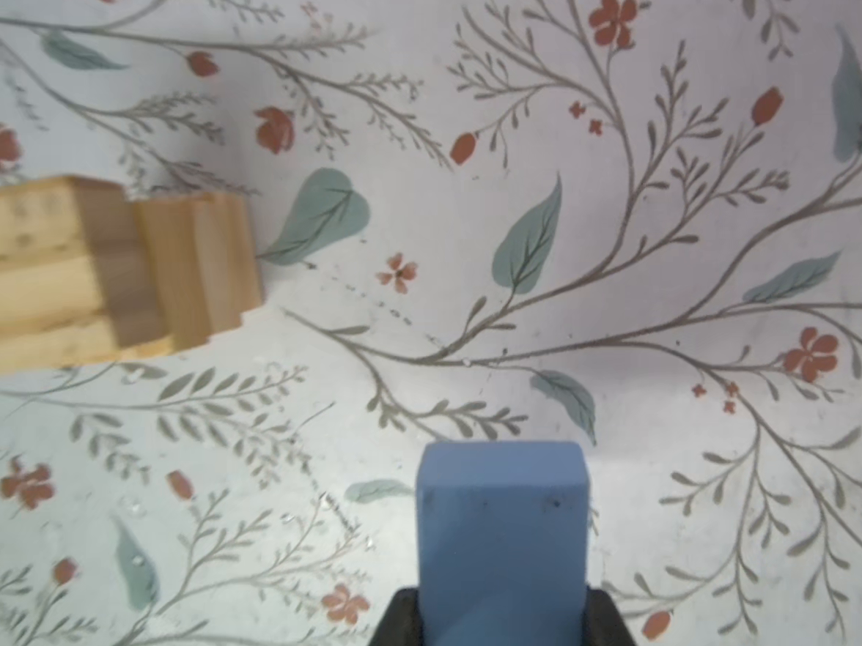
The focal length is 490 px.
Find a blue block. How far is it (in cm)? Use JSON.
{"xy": [501, 494], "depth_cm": 7.8}
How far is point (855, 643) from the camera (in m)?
0.163
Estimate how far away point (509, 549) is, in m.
0.080
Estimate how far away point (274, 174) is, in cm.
13.9
